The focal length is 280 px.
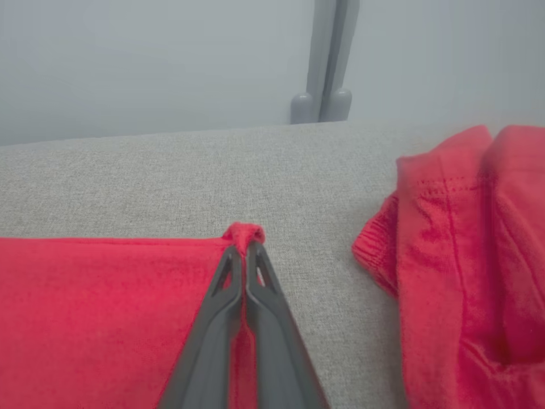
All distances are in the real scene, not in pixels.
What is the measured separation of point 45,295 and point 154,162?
12.3 cm

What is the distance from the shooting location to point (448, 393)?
9.0 centimetres

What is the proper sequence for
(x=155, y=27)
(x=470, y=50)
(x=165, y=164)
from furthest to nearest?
(x=470, y=50), (x=155, y=27), (x=165, y=164)

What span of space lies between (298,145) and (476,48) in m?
0.44

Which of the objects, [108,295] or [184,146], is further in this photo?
[184,146]

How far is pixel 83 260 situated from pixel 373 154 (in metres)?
0.21

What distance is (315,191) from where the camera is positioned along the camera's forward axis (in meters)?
0.20

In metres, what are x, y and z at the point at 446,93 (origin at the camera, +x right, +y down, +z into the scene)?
(0.308, -0.197, 0.546)

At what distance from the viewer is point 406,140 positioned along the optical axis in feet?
0.80

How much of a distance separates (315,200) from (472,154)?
3.54 inches

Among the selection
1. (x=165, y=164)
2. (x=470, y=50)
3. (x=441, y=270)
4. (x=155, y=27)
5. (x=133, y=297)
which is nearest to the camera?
(x=441, y=270)

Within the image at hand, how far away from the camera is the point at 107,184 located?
0.20 m

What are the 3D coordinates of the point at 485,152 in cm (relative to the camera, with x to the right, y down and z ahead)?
(8.5, -2.1, 12.2)

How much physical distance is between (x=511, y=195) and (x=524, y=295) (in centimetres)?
3.5

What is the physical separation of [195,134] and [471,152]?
20.3 centimetres

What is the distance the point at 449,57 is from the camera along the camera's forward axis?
0.49 m

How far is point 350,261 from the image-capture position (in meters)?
0.16

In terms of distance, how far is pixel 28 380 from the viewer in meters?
0.11

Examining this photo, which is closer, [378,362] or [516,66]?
[378,362]

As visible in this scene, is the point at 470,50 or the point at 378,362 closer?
the point at 378,362

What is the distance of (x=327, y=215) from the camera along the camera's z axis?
0.19 meters

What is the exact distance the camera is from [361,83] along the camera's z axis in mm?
519

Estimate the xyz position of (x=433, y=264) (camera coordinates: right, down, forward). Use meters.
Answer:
(0.063, 0.024, 0.115)
